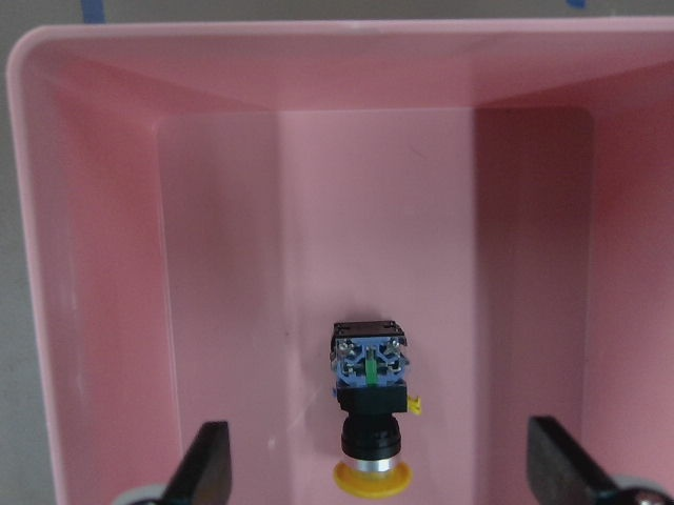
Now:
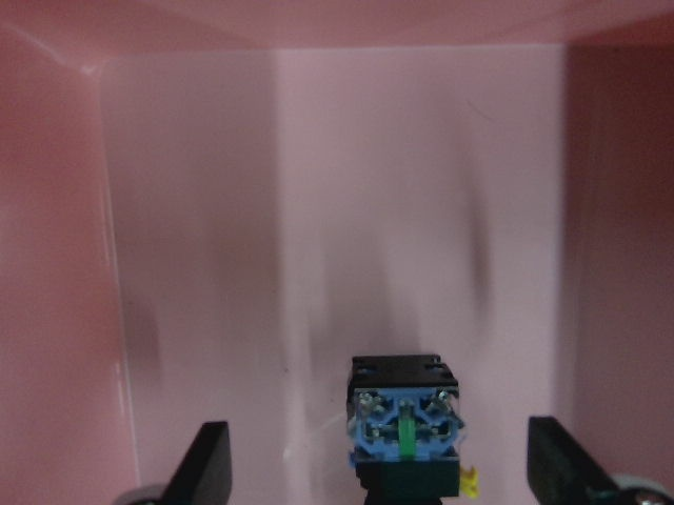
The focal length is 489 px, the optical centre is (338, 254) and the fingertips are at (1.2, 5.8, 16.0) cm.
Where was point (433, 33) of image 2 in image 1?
[384, 102]
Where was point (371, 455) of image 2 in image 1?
[347, 384]
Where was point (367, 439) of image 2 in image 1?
[344, 373]
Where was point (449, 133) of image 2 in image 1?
[397, 167]
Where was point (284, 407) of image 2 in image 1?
[286, 360]
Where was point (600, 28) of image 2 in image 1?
[494, 99]
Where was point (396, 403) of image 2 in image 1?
[363, 348]
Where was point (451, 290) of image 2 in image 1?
[401, 276]
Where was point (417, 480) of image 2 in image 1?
[379, 400]
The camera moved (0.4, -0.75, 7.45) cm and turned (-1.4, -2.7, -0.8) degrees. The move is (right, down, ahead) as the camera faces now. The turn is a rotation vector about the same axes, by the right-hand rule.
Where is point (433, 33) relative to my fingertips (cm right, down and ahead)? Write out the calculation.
Match in image 1: (384, 102)
Lens distortion: small
Corrected for the turn = (384, 102) rotated by (1.4, 2.7, 0.8) degrees = (410, 89)
Parallax in y = 89 - 33 = 56 px
Pixels from centre = 89 - 254 = -165 px
Depth = (focal length · move down - pixels from centre · move ahead) / parallax = (489 · (-0.75) - (-165) · 7.45) / 56 = (-366.75 - (-1229.25)) / 56 = 862.5 / 56 = 15.4 cm
Right of the camera = (x - centre x) · depth / focal length = (433 - 338) · 15.4 / 489 = 3.0 cm
Down from the camera = (y - centre y) · depth / focal length = (33 - 254) · 15.4 / 489 = -7.0 cm
From the fingertips = (right, down, depth) - fingertips = (3.0, -7.0, 15.4) - (1.2, 5.8, 16.0) = (1.8, -12.8, -0.6) cm
Between the fingers? no
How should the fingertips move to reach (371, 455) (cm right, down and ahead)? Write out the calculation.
Match in image 1: (347, 384)
Lens distortion: small
Corrected for the turn = (347, 384) rotated by (1.4, 2.7, 0.8) degrees = (368, 372)
Parallax in y = 372 - 455 = -83 px
Pixels from centre = 372 - 254 = 118 px
Depth = (focal length · move down - pixels from centre · move ahead) / parallax = (489 · (-0.75) - 118 · 7.45) / (-83) = (-366.75 - 879.1) / (-83) = -1245.85 / (-83) = 15.0 cm
Right of the camera = (x - centre x) · depth / focal length = (371 - 338) · 15.0 / 489 = 1.0 cm
Down from the camera = (y - centre y) · depth / focal length = (455 - 254) · 15.0 / 489 = 6.2 cm
From the fingertips = (right, down, depth) - fingertips = (1.0, 6.2, 15.0) - (1.2, 5.8, 16.0) = (-0.2, 0.4, -1.0) cm
Between the fingers? yes
